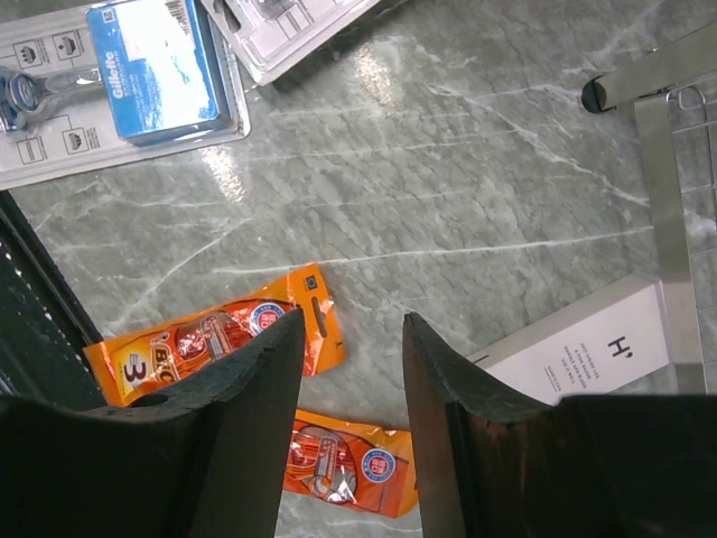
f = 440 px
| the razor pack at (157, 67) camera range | 10.9 inches |
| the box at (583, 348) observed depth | 11.5 inches |
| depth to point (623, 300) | 11.3 inches |
